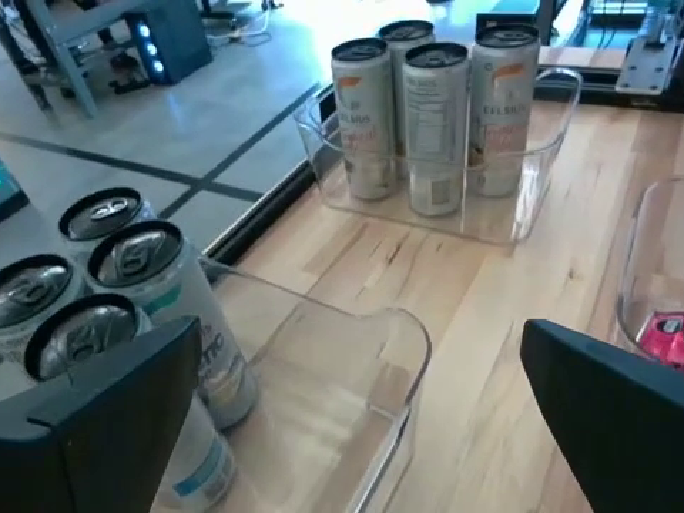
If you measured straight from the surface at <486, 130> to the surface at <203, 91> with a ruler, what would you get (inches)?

Approx. 117.5 in.

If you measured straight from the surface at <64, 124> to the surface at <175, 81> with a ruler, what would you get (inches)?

Approx. 31.9 in.

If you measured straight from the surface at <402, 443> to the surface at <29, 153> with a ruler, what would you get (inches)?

Approx. 125.5 in.

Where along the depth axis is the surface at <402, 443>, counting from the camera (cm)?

Approx. 31.9 cm.

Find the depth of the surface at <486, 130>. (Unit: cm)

Approx. 45.0 cm.

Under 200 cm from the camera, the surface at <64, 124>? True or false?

False.

